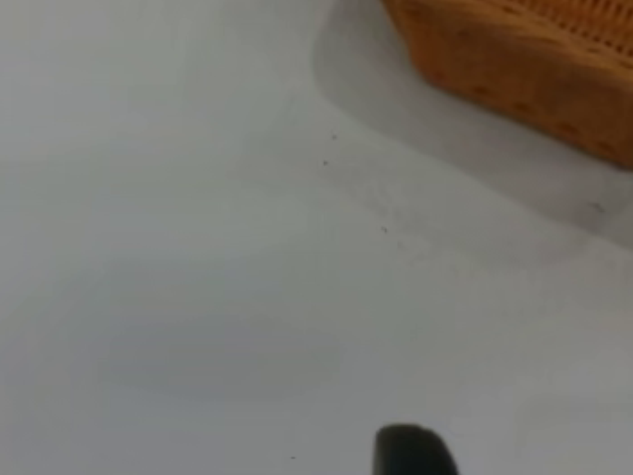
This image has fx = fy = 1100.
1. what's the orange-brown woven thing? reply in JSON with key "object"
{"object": "basket"}
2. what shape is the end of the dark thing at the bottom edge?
Its end is rounded.
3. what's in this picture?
A pale, slightly marked surface with part of an orange-brown woven basket at the top right and a dark rounded tip, likely the gripper's, at the bottom edge.
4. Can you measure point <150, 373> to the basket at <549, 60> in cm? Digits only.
20.1
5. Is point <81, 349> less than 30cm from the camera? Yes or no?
no
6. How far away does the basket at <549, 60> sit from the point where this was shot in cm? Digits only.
43.7
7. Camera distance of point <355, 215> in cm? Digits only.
48.7
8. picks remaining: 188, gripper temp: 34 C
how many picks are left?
188 picks left
